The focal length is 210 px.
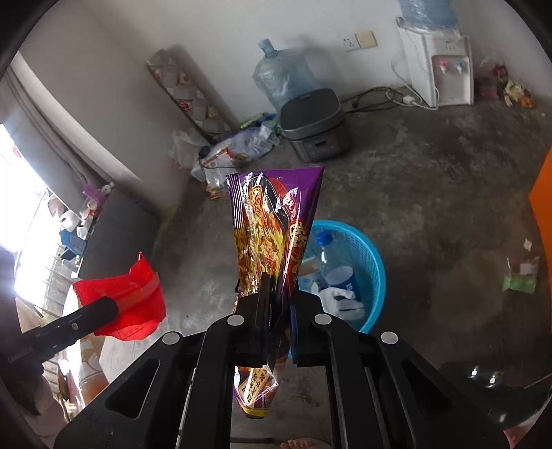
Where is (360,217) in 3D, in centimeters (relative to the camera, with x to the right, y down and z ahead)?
(21.6, -2.7, 56.6)

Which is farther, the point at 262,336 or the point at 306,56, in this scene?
the point at 306,56

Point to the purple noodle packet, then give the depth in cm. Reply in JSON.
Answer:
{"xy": [273, 225], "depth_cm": 10.2}

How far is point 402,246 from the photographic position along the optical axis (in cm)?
46.6

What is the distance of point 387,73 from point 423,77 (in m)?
0.242

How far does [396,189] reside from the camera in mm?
549

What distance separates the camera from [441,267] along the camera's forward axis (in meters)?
0.389

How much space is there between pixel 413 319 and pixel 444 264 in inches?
5.99

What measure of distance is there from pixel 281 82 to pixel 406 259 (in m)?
0.808

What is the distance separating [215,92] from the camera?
1.026 meters

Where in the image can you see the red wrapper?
[128,304]

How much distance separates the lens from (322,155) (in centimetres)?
70.5

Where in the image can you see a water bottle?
[333, 266]

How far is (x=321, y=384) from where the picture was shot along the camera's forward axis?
388 millimetres

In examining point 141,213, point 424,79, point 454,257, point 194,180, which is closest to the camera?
point 454,257

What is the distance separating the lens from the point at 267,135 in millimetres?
908

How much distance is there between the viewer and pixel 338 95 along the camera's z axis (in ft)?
3.065

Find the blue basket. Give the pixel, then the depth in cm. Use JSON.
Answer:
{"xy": [366, 256], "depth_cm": 33.4}

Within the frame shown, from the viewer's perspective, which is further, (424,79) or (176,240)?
(176,240)

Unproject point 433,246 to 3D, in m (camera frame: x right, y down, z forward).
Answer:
(0.369, 0.046, 0.424)

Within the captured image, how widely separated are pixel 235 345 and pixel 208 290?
701mm
